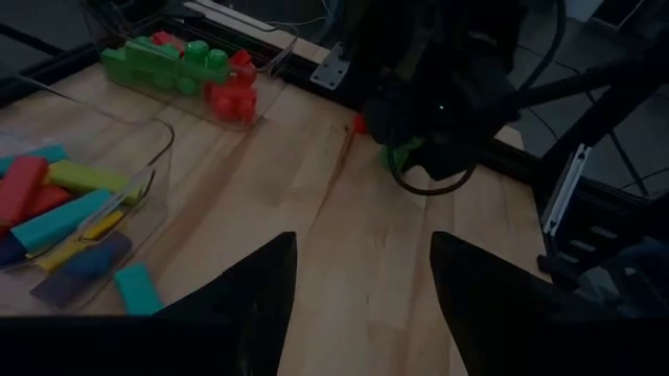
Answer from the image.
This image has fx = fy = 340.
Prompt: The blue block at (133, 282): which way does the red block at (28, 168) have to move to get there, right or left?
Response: right

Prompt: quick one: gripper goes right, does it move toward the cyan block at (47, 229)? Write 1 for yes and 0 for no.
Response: 0

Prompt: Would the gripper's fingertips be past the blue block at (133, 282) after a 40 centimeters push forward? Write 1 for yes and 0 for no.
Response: 1

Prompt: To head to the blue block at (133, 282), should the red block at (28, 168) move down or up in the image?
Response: down

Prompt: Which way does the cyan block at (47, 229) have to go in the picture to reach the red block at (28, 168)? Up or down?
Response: up

